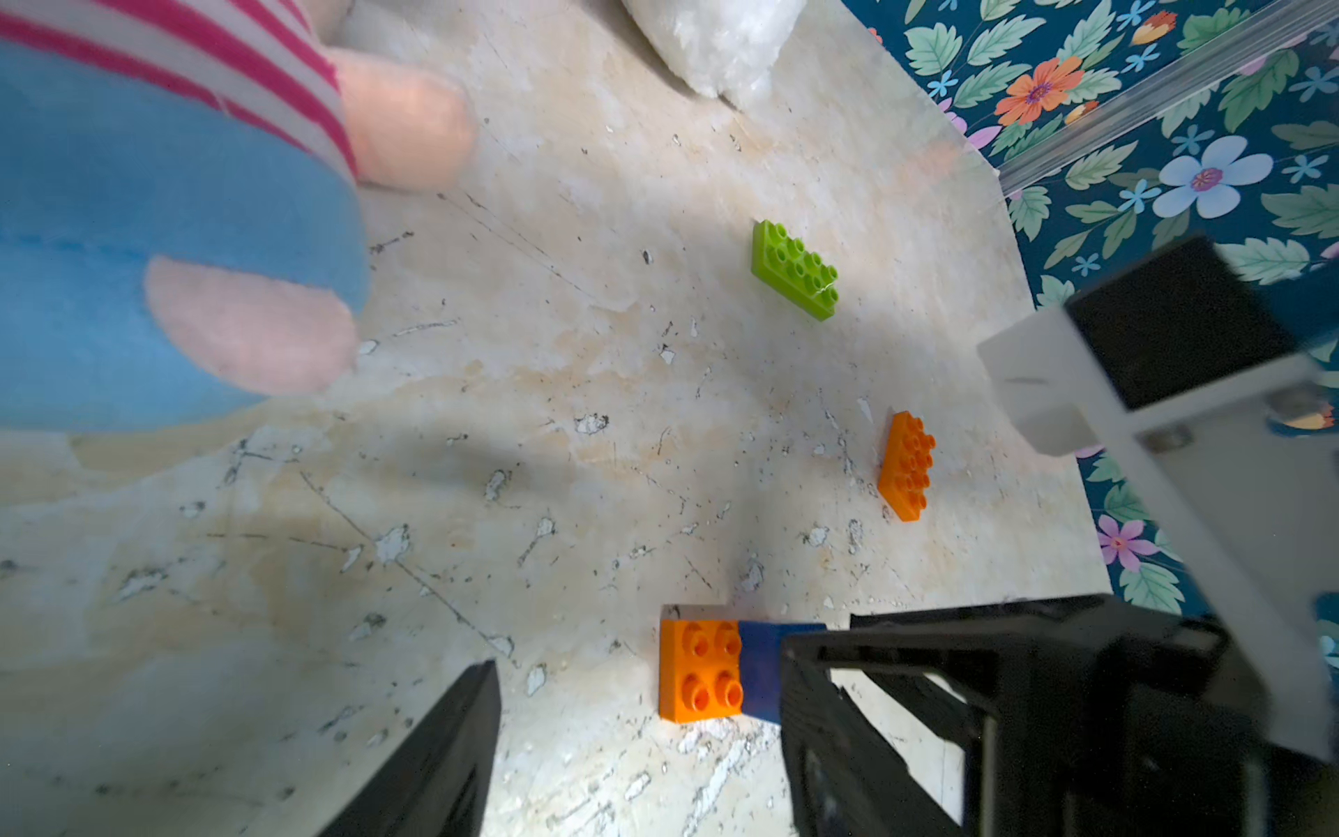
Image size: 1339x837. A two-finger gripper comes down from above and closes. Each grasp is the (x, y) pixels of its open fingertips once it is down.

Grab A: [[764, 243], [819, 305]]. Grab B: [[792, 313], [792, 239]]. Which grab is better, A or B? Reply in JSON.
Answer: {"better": "B", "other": "too_narrow"}

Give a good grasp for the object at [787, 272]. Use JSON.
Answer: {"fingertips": [[806, 337], [811, 246]]}

